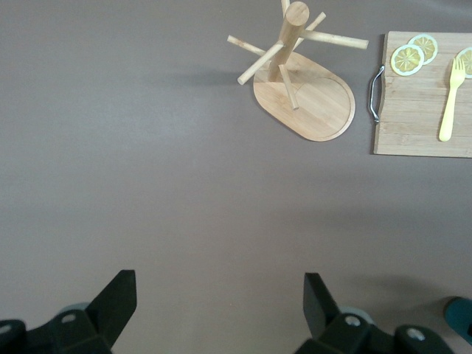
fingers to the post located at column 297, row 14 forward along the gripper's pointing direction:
15 centimeters
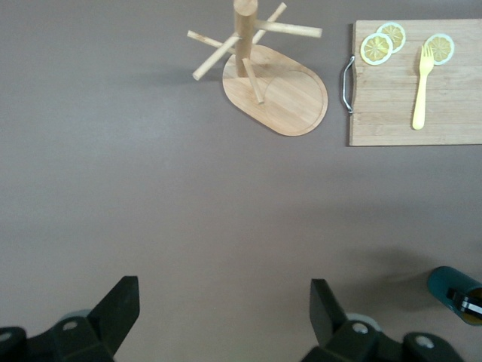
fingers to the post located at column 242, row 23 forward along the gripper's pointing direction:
17 centimeters
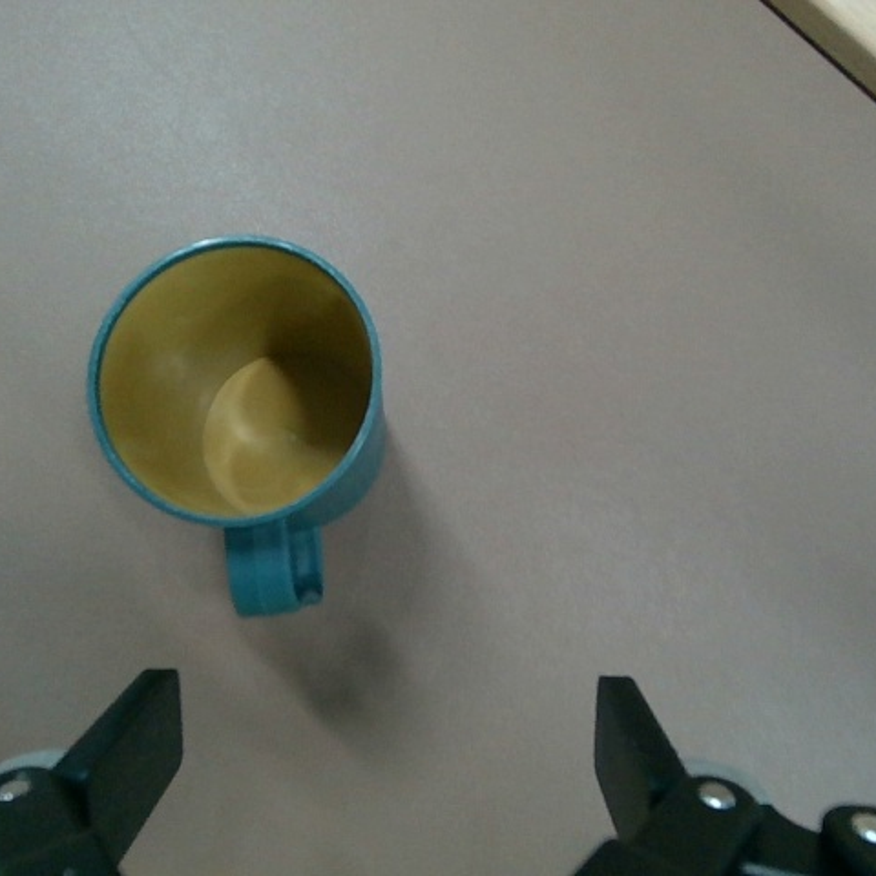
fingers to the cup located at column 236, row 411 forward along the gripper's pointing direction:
13 centimeters
